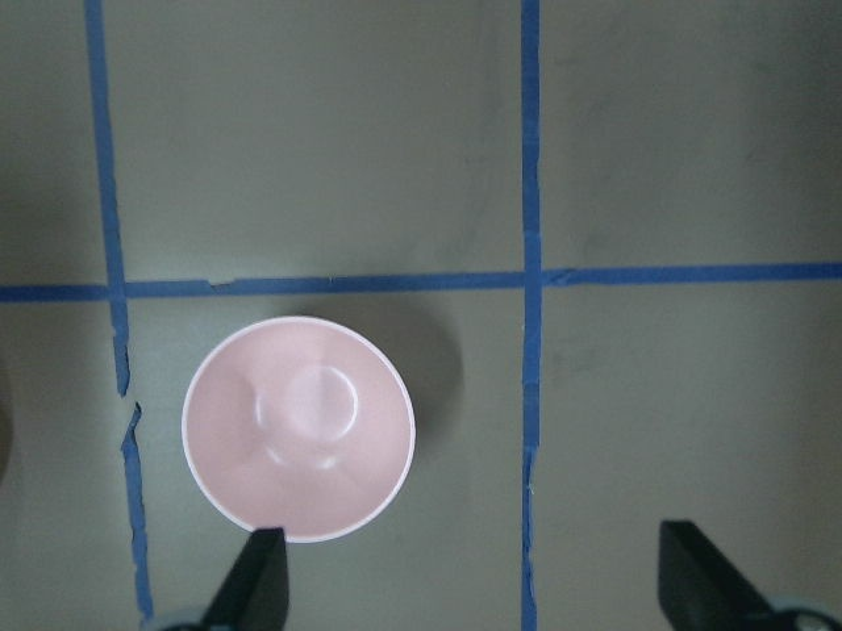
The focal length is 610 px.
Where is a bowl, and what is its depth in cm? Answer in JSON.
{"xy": [299, 427], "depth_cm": 36.1}
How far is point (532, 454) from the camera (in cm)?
36.6
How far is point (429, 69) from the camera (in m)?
0.335
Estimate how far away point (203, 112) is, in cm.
33.9
